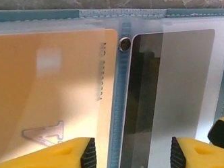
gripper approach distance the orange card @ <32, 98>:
7 mm
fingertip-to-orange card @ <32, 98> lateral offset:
35 mm to the left
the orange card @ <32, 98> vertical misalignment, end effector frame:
16 mm up
